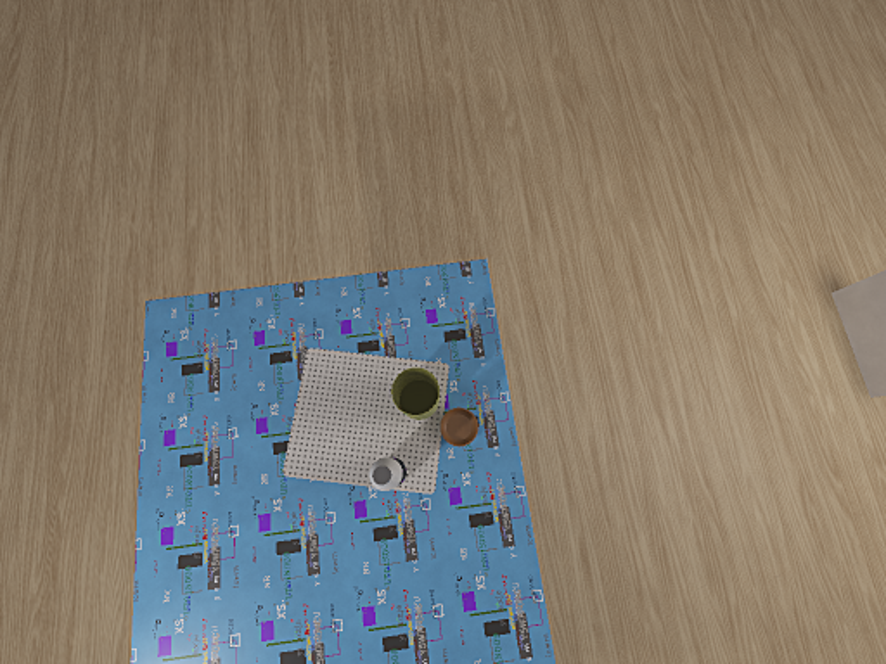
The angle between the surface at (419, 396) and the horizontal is 0°.
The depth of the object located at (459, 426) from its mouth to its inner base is 12 mm.
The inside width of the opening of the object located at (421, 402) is 86 mm.
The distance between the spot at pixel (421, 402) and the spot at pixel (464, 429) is 105 mm.
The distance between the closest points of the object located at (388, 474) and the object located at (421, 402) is 81 mm.
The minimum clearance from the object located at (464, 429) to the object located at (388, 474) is 92 mm.
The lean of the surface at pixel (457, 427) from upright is 89°.
